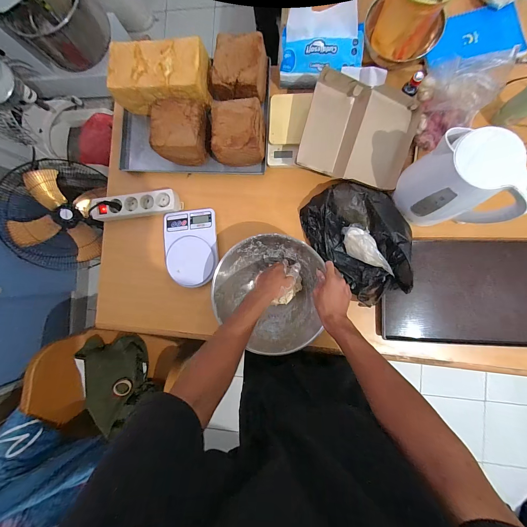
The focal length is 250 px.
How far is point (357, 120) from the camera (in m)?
0.549
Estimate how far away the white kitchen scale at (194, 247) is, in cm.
66.2
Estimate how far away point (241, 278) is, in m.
0.550
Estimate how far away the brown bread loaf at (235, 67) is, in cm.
59.3
